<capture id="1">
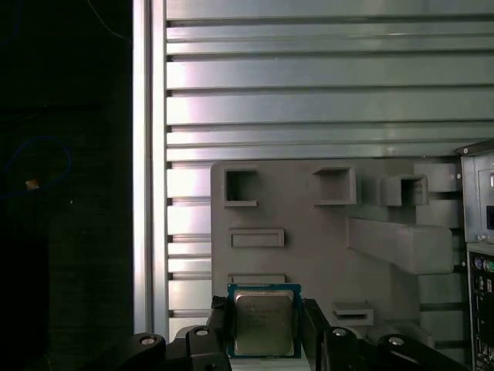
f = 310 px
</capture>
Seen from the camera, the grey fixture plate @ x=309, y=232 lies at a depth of 321mm.
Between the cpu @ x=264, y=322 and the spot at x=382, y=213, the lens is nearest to the cpu @ x=264, y=322.
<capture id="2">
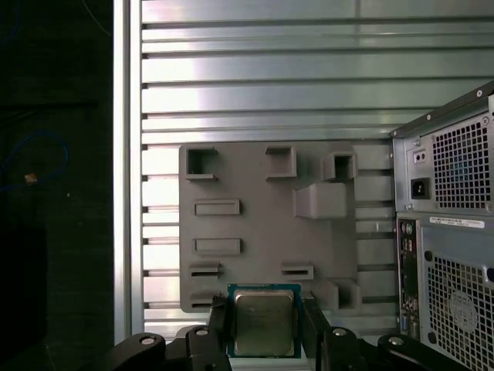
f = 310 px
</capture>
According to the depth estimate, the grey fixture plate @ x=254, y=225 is 376mm from the camera.
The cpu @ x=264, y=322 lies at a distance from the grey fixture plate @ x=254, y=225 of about 229mm.
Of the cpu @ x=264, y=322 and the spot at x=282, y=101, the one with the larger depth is the spot at x=282, y=101.
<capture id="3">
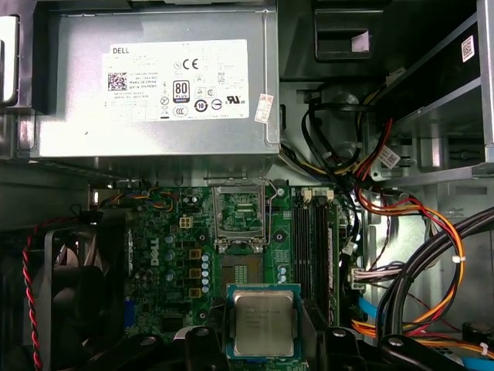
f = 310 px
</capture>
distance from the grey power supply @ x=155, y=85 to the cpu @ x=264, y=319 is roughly 131mm
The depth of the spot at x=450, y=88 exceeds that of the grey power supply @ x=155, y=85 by 31mm.
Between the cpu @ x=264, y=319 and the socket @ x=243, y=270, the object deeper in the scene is the socket.
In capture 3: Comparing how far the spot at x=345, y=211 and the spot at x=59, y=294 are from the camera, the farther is the spot at x=345, y=211.
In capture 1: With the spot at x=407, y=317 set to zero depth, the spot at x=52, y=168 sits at 880mm.
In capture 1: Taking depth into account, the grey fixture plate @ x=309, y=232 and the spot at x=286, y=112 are 132mm apart.
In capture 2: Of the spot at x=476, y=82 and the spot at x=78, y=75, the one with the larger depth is the spot at x=78, y=75.
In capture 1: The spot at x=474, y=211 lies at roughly 316mm from the camera.
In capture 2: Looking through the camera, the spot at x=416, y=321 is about 328mm away.
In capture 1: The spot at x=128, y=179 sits 1192mm from the camera.
